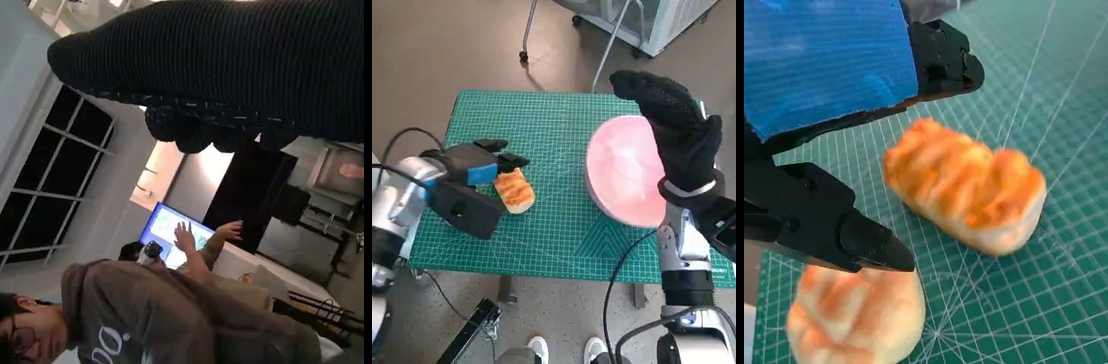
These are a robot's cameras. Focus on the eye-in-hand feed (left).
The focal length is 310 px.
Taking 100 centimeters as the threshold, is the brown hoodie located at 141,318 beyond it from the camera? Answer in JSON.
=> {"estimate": false}
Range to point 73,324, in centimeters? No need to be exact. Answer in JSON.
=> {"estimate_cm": 69}
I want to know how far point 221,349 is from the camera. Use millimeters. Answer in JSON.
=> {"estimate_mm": 616}
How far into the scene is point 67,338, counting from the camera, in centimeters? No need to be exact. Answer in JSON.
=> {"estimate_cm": 68}
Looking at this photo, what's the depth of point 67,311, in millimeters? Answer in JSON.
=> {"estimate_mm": 685}
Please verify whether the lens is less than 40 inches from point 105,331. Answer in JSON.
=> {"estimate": true}
